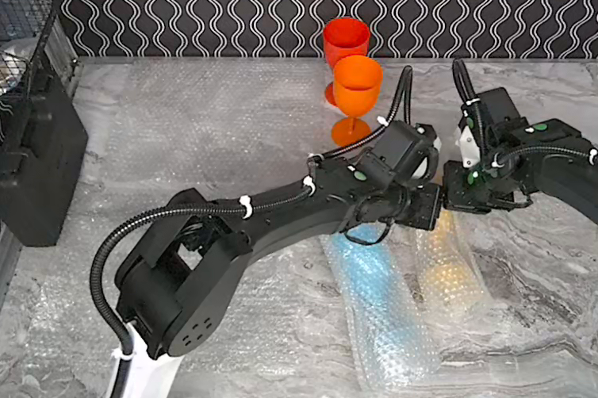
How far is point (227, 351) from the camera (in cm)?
86.2
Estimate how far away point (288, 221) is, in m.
0.589
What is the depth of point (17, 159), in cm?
84.4
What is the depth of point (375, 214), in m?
0.718
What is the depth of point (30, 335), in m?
0.869
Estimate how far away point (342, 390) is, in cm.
83.2
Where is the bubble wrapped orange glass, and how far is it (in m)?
(289, 334), 0.878 m
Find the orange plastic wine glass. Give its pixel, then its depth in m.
(358, 78), 1.027 m
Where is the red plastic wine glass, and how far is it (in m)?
(344, 36), 1.074 m
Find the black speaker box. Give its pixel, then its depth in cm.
(30, 181), 83.0 cm
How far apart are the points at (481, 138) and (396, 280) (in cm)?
24.7
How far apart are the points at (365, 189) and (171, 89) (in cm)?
62.7
